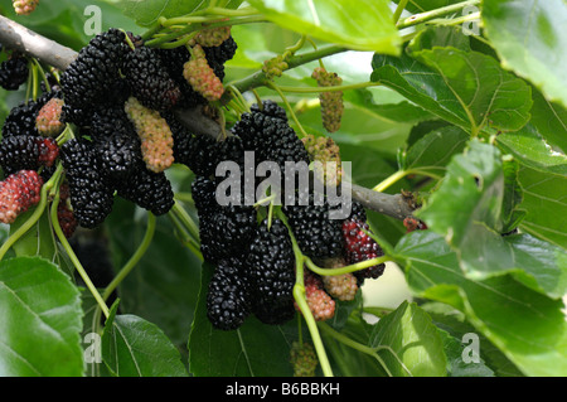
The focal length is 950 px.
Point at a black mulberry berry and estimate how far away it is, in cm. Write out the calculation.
Location: (272, 272)
Opposite edges: (272, 219), (274, 323)
Apparent size = √((274 - 272)² + (323 - 219)²) = 104 px
Physical size ≈ 2.8 cm
Distance = focal length · physical size / apparent size = 950 · 2.8 / 104 = 25.6 cm
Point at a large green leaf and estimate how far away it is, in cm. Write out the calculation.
Location: (458, 87)
Opposite edges: (373, 62), (529, 109)
Apparent size = √((529 - 373)² + (109 - 62)²) = 163 px
Physical size ≈ 4.6 cm
Distance = focal length · physical size / apparent size = 950 · 4.6 / 163 = 26.8 cm
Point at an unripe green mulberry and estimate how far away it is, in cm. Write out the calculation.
Location: (151, 135)
Opposite edges: (134, 97), (166, 168)
Apparent size = √((166 - 134)² + (168 - 97)²) = 78 px
Physical size ≈ 2.2 cm
Distance = focal length · physical size / apparent size = 950 · 2.2 / 78 = 26.8 cm
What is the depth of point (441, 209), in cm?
21.6
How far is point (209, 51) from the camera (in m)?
0.268
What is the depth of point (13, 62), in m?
0.302
